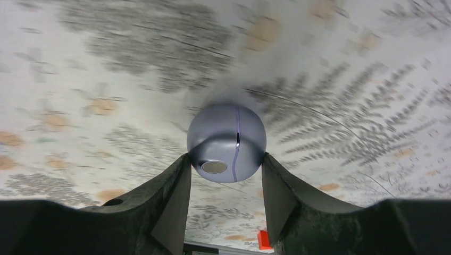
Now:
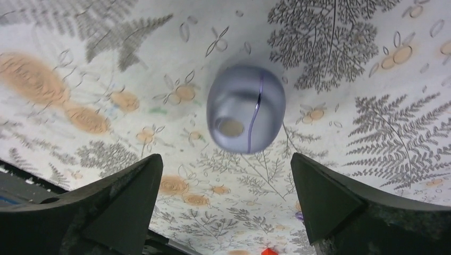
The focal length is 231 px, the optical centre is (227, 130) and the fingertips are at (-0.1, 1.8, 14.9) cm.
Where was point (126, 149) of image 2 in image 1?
[49, 176]
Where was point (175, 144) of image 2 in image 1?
[90, 164]
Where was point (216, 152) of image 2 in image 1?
[137, 164]
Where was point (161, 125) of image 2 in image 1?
[62, 152]
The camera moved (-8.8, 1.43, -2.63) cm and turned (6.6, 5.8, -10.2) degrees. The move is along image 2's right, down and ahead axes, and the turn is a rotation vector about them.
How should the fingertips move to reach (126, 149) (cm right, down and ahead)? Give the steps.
Match in image 1: (49, 176)
Lens distortion: small
Corrected for the turn = (49, 176) rotated by (-6.6, -5.8, 10.2) degrees = (-5, 171)
Shift in x = -5 - 126 = -131 px
Pixels from centre = -5 - 227 = -232 px
Depth = (focal length * move right - pixels from centre * move ahead) / shift = (231 * (-8.8) - (-232) * (-2.63)) / (-131) = (-2032.8 - 610.16) / (-131) = -2642.96 / (-131) = 20.2 cm
Right of the camera = (x - centre x) * depth / focal length = (126 - 227) * 20.2 / 231 = -8.8 cm
Down from the camera = (y - centre y) * depth / focal length = (149 - 130) * 20.2 / 231 = 1.7 cm
From the fingertips = (right, down, depth) - fingertips = (-8.8, 1.7, 20.2) - (-0.1, 1.8, 14.9) = (-8.7, -0.1, 5.3) cm
Between the fingers? no
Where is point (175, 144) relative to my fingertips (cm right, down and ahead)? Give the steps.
Match in image 1: (90, 164)
Lens distortion: small
Corrected for the turn = (90, 164) rotated by (-6.6, -5.8, 10.2) degrees = (47, 166)
Shift in x = 47 - 175 = -128 px
Pixels from centre = 47 - 227 = -180 px
Depth = (focal length * move right - pixels from centre * move ahead) / shift = (231 * (-8.8) - (-180) * (-2.63)) / (-128) = (-2032.8 - 473.4) / (-128) = -2506.2 / (-128) = 19.6 cm
Right of the camera = (x - centre x) * depth / focal length = (175 - 227) * 19.6 / 231 = -4.4 cm
Down from the camera = (y - centre y) * depth / focal length = (144 - 130) * 19.6 / 231 = 1.2 cm
From the fingertips = (right, down, depth) - fingertips = (-4.4, 1.2, 19.6) - (-0.1, 1.8, 14.9) = (-4.3, -0.6, 4.7) cm
Between the fingers? no
